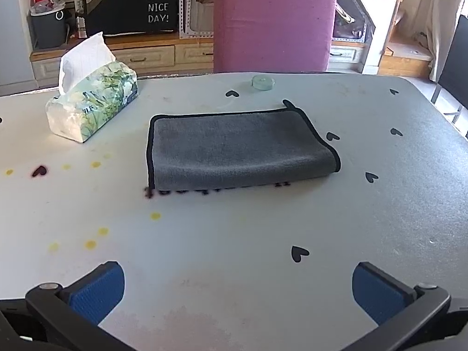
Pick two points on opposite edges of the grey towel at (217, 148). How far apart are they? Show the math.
Physical size ≈ 29.0 cm
Edges: (146, 156), (320, 137)
Size in the image = √((320 − 146)² + (156 − 137)²) = 175 px
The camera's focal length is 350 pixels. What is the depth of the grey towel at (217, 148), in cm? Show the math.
Distance from the camera = focal length × physical size / size in the image = 350 × 29.0 / 175 = 58.0 cm
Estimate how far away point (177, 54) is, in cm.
210.8
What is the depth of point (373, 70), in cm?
251.1
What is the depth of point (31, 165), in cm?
50.0
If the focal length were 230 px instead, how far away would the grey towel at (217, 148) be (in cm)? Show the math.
Distance from the camera = focal length × physical size / size in the image = 230 × 29.0 / 175 = 38.1 cm
